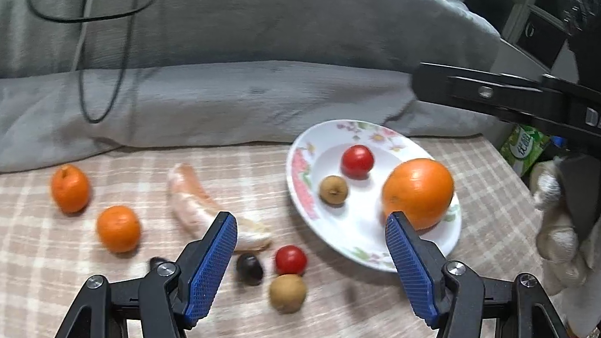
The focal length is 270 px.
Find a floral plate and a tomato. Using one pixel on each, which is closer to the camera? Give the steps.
Floral plate: at (353, 228), depth ≈ 22.1 cm
Tomato: at (291, 259), depth ≈ 17.3 cm
Comparison: 17.3 < 22.1
Answer: tomato
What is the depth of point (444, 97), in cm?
11.1
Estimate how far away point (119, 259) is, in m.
0.148
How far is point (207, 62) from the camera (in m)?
0.253
